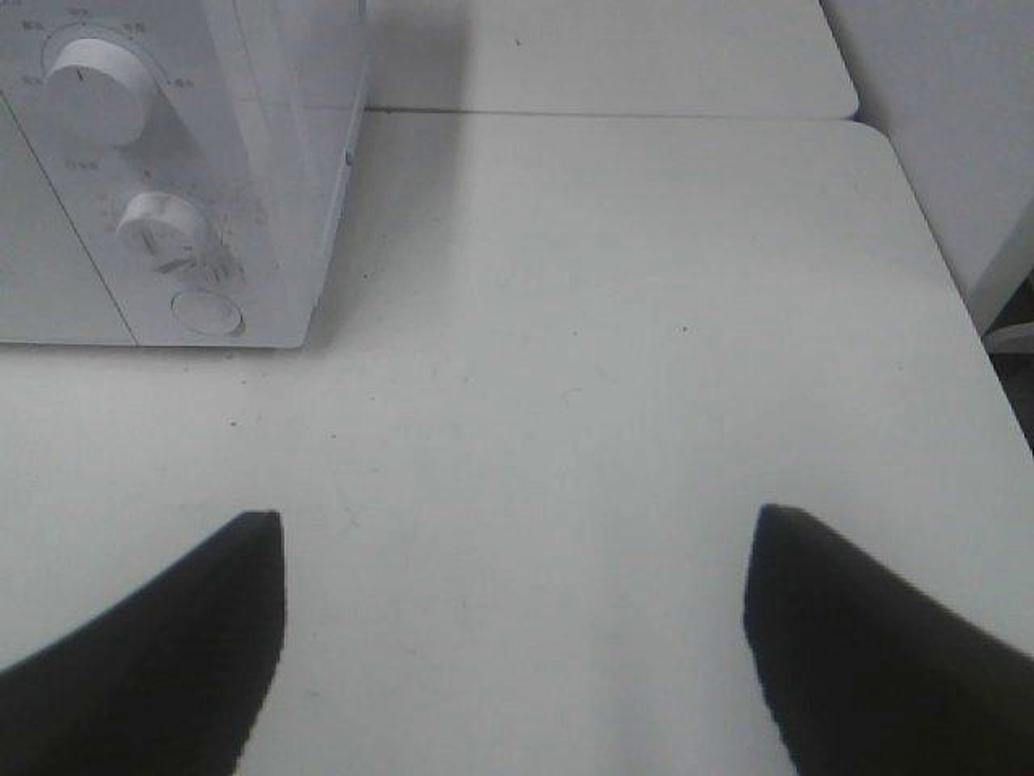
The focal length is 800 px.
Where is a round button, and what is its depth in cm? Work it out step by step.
Position in the image: (102, 92)
Endpoints: (79, 134), (122, 47)
Size in the image = sqrt((122 - 79)^2 + (134 - 47)^2) = 97 px
Real size ≈ 3.8 cm
Distance = focal length * real size / size in the image = 800 * 3.8 / 97 = 31.3 cm
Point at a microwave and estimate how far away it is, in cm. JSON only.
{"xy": [178, 136], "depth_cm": 34.1}
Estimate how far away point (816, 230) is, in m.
0.536
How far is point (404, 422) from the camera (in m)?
0.432
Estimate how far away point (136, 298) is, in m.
0.416
